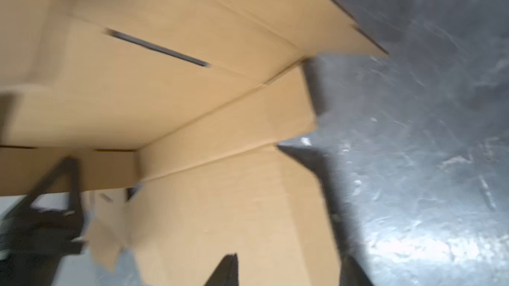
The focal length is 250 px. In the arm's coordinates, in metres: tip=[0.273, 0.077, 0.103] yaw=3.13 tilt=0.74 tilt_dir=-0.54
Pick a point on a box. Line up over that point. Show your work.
Box: at (121, 75)
Where the gripper would land: (370, 190)
Offset right in the image ≈ -0.127 m
Offset up in the image ≈ 0.072 m
Image right, in the arm's axes = (cos(yaw), sin(yaw)) = (cos(3.13), sin(3.13)) = (-1.000, 0.012)
Image up, in the arm's axes = (-sin(yaw), cos(yaw)) = (-0.012, -1.000)
Move = offset right × image right + offset up × image up = -0.127 × (-1.000, 0.012) + 0.072 × (-0.012, -1.000) = (0.126, -0.074) m
Goal = tip + move = (0.273, 0.077) + (0.126, -0.074) = (0.399, 0.003) m
Length of the move = √(0.126² + (-0.074)²) = 0.146 m
Lined up already (within 0.02 m)? 0.146 ≥ 0.02, so no
